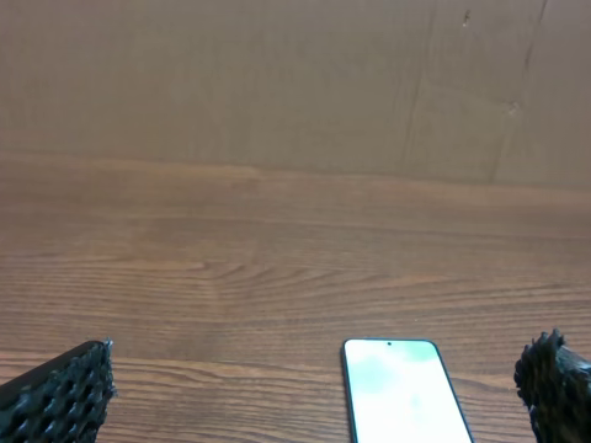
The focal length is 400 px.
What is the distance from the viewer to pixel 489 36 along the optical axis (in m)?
0.532

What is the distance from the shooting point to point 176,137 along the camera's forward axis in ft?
2.000

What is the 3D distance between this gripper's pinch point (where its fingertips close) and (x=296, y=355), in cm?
22.7

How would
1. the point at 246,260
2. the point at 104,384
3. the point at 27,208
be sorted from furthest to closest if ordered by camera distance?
the point at 27,208
the point at 246,260
the point at 104,384

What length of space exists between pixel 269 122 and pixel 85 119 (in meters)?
0.274

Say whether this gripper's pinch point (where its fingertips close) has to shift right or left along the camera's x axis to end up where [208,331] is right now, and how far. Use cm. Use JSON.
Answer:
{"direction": "left", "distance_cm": 7.2}

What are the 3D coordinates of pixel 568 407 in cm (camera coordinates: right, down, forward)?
(5.2, 3.5, 7.4)

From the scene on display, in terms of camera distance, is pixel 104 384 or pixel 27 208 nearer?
pixel 104 384

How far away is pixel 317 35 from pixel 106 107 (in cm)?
32.2

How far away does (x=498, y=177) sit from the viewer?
62.8 centimetres

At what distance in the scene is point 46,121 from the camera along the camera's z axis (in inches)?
23.73

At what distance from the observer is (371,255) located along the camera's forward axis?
43.4 cm

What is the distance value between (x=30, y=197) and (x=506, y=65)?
2.150 ft

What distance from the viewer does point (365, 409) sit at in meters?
0.269

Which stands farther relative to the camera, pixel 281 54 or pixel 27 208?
pixel 281 54

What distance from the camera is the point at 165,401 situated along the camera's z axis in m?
0.271

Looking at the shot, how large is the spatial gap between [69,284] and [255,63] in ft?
1.211

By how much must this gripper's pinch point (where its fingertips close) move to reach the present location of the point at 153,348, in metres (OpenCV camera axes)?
(-0.111, 0.064, 0.214)

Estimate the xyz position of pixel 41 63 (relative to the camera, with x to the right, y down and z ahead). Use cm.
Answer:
(-35.6, -22.2, 56.4)

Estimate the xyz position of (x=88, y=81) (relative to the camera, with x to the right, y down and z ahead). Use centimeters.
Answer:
(-29.6, -20.0, 57.4)

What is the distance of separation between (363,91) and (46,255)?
17.50 inches

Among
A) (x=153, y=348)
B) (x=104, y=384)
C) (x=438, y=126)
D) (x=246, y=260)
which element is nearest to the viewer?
(x=104, y=384)

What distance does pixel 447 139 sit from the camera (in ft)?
1.971

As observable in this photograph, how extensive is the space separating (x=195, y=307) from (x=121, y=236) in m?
0.145

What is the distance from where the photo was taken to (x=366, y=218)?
1.644 feet

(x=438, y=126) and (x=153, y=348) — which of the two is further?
(x=438, y=126)

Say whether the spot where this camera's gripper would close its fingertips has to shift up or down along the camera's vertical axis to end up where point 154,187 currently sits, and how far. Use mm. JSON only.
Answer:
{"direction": "up", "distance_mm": 80}
